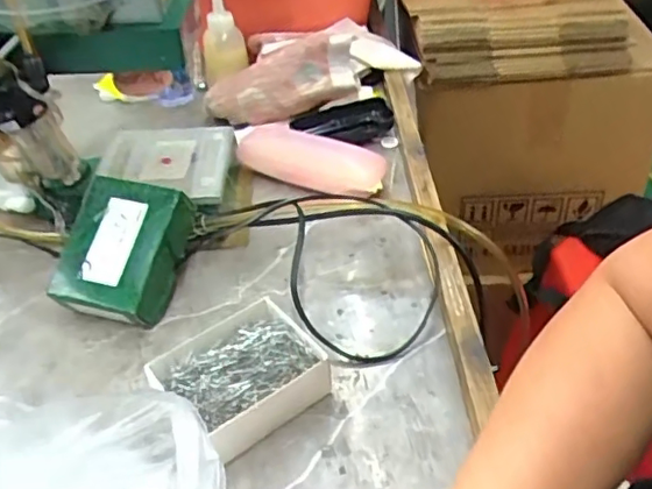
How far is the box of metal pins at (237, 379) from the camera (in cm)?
45.4
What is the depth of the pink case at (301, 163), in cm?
65.8
